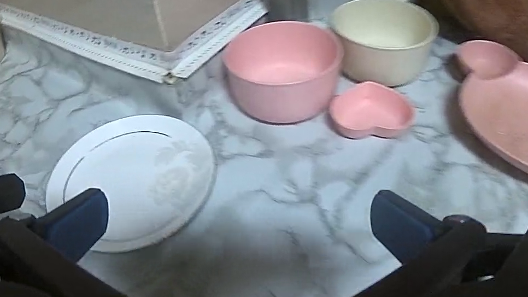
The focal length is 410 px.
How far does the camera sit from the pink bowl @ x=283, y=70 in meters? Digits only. 0.439
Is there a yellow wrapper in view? no
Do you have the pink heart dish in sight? yes
